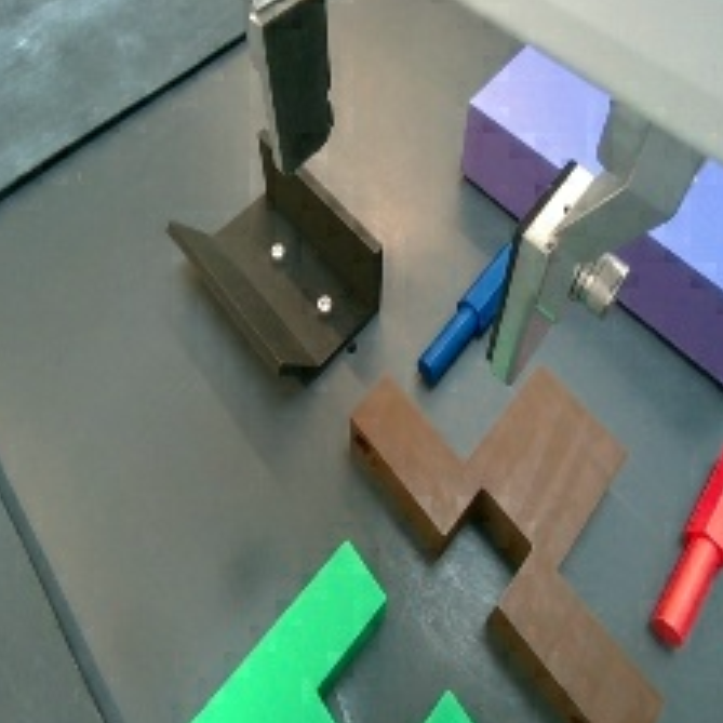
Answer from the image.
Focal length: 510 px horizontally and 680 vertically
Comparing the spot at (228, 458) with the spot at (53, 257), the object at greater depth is the spot at (53, 257).
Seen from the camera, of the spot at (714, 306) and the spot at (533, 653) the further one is the spot at (714, 306).
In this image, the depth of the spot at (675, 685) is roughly 25.6cm.
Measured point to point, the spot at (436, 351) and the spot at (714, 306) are 16.9cm apart.
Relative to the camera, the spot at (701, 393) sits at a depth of 32.4cm.
